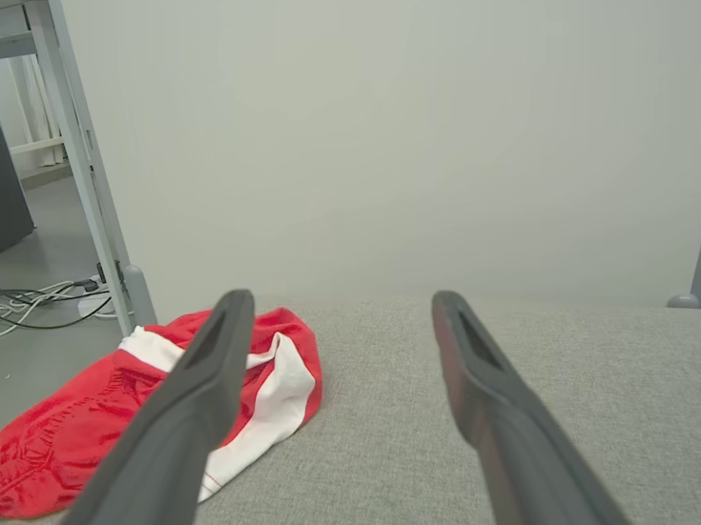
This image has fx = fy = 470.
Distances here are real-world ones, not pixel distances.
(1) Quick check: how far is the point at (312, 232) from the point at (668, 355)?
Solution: 54.4 centimetres
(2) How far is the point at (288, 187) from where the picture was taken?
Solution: 75.1 centimetres
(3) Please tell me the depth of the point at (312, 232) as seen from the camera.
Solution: 76.9 centimetres
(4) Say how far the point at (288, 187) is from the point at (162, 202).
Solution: 25.2 centimetres
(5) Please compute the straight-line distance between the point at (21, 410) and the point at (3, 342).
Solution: 34.2 centimetres
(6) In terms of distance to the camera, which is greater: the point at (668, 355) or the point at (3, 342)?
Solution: the point at (3, 342)
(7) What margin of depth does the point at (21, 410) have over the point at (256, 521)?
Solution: 65.0 centimetres
